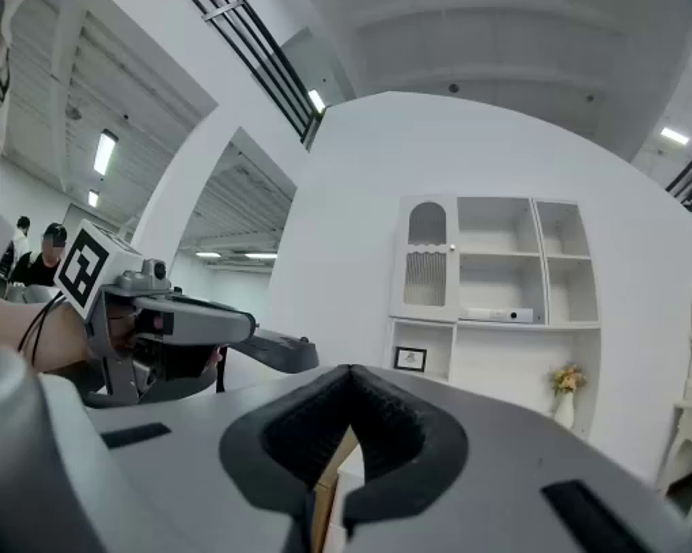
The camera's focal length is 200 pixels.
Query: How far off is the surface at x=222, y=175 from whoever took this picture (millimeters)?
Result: Roughly 2055 mm
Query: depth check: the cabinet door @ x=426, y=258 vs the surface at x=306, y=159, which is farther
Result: The surface at x=306, y=159
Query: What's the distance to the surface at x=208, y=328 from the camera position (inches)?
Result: Roughly 5.9 in
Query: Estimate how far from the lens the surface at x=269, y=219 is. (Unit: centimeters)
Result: Roughly 295.4 cm
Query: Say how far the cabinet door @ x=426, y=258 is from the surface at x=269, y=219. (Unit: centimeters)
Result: Roughly 267.6 cm
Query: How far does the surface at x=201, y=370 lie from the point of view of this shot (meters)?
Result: Roughly 0.186 m
